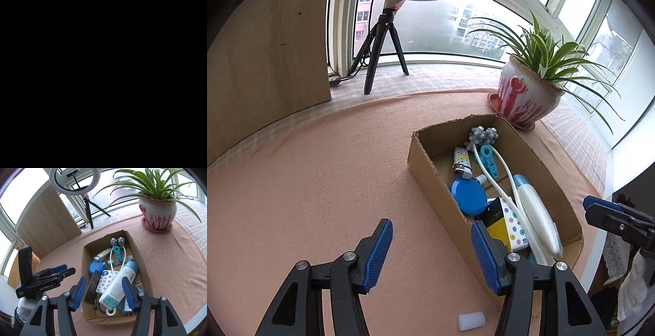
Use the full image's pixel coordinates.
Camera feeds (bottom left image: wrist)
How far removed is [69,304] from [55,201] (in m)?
0.523

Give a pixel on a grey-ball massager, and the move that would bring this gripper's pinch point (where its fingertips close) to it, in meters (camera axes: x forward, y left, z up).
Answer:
[121, 242], offset (0.131, -0.059, 0.089)

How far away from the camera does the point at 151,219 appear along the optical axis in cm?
22.7

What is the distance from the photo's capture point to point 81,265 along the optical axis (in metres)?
0.341

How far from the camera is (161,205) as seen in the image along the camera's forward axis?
153 millimetres

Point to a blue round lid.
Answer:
[95,267]

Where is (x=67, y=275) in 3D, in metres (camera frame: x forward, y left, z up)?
(0.183, 0.092, -0.045)

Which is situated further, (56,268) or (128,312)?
(56,268)

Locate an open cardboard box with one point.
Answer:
(141, 255)

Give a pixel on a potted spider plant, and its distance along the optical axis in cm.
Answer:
[157, 212], 17.9 cm

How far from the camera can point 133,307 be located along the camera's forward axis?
6.2 centimetres

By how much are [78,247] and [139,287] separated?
0.348 m

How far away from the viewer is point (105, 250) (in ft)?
0.957

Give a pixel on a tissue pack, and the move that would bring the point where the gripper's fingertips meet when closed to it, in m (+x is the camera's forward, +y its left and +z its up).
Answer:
[105,281], offset (0.091, -0.002, -0.031)

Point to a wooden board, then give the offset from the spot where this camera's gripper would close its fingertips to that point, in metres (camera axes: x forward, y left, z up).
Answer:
[49,223], offset (0.280, 0.371, 0.268)

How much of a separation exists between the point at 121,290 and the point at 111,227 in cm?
32.4

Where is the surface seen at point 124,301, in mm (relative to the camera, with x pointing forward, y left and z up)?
(185, -55, -116)

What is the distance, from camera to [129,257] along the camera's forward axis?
0.258 metres

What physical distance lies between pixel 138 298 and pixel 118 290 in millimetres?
95

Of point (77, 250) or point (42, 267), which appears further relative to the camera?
point (42, 267)

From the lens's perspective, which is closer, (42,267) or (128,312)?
(128,312)

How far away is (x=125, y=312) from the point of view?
0.559ft

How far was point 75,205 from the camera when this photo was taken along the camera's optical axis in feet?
1.379
